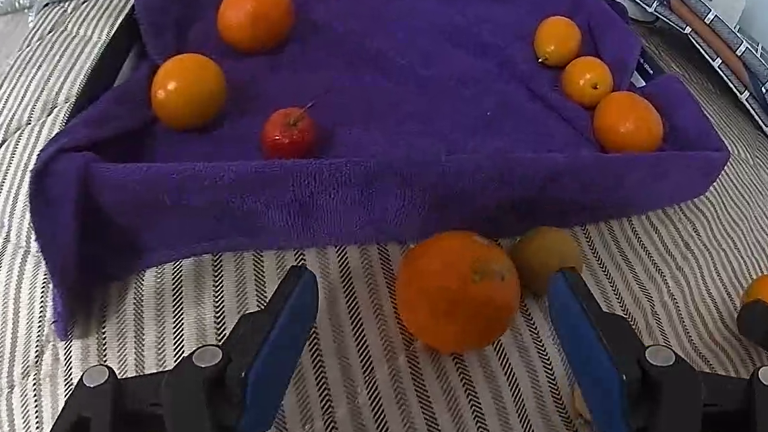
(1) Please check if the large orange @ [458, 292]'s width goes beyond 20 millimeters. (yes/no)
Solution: Yes.
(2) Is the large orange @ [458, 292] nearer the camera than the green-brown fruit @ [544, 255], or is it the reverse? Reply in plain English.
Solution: Between the large orange @ [458, 292] and the green-brown fruit @ [544, 255], the one more in the foreground is the large orange.
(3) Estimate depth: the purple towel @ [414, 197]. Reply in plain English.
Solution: In camera coordinates, the purple towel @ [414, 197] has a depth of 14 centimeters.
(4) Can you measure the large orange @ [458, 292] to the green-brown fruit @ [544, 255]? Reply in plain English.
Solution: The large orange @ [458, 292] and the green-brown fruit @ [544, 255] sit about 4 centimeters from each other.
